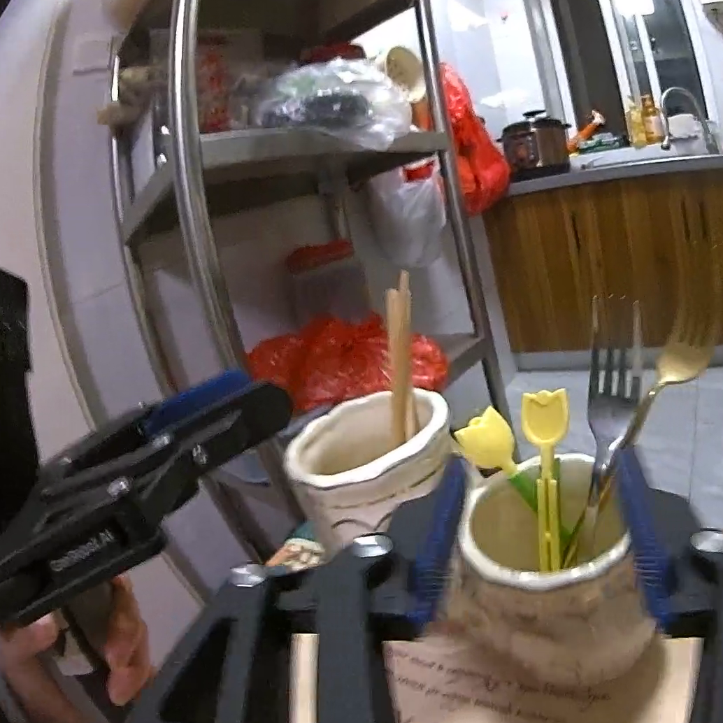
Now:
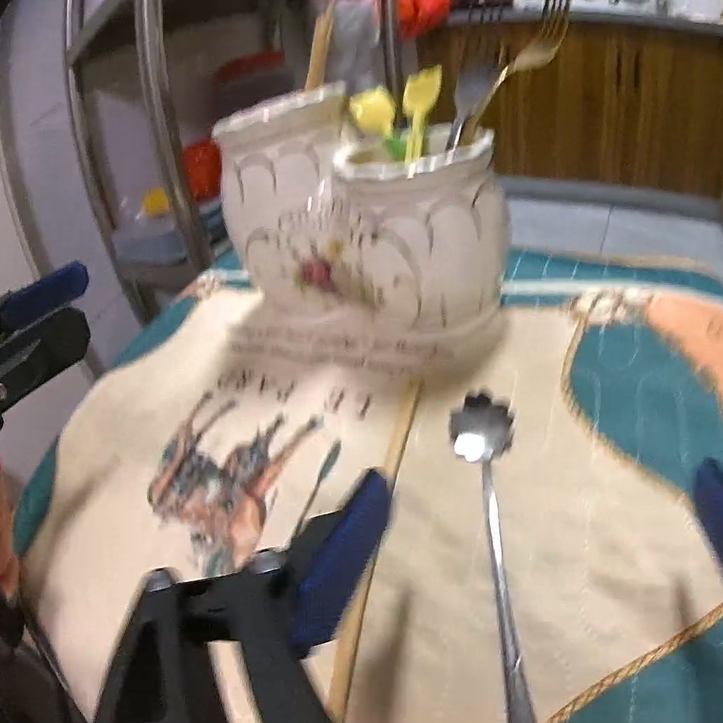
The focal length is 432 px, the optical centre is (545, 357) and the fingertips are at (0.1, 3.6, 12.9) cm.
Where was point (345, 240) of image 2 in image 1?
[486, 620]
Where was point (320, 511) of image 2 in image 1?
out of view
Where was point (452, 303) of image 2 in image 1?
[612, 667]
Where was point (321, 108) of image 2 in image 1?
[424, 455]
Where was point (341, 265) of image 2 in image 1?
[480, 633]
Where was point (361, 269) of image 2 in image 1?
[508, 649]
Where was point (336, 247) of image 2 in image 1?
[474, 621]
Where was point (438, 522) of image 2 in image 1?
out of view
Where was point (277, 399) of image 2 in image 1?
out of view
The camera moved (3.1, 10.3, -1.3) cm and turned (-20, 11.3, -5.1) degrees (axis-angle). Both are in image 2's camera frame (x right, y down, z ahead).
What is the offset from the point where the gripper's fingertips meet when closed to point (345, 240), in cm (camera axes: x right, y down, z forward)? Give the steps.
In image 1: (486, 620)
Lens distortion: too large to triangulate
Estimated depth ≈ 18.5 cm
Right of the camera ≈ -9.5 cm
Down from the camera ≈ -5.6 cm
From the fingertips = (right, down, depth) - fingertips = (-9.5, -5.6, 18.5) - (0.1, 3.6, 12.9) = (-9.6, -9.2, 5.6) cm
Is that point where the fingertips would close? no
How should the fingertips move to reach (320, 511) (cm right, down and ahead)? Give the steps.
In image 1: out of view, so can't triangulate
Estimated depth ≈ 14.8 cm
Right of the camera ≈ -9.0 cm
Down from the camera ≈ 6.1 cm
From the fingertips = (right, down, depth) - fingertips = (-9.0, 6.1, 14.8) - (0.1, 3.6, 12.9) = (-9.1, 2.5, 1.9) cm
Is that point where the fingertips would close? no
